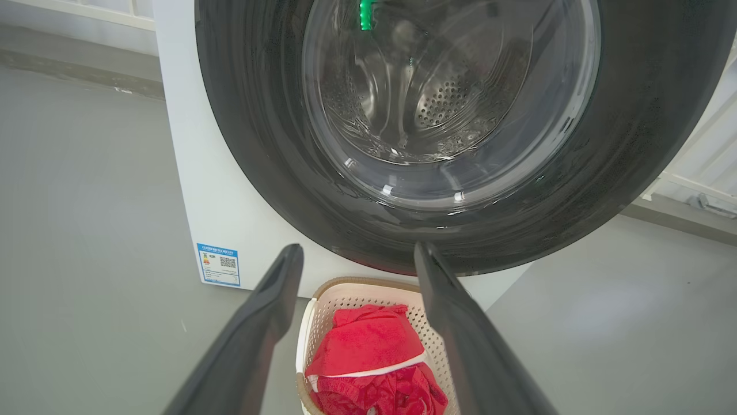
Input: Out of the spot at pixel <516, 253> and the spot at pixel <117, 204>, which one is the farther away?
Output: the spot at pixel <117, 204>
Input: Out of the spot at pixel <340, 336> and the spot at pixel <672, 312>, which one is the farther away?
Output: the spot at pixel <672, 312>
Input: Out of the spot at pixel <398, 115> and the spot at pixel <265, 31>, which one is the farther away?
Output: the spot at pixel <398, 115>
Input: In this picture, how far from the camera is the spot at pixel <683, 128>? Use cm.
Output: 26.8 centimeters
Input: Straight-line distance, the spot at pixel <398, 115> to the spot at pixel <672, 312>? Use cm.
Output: 118.7 centimeters
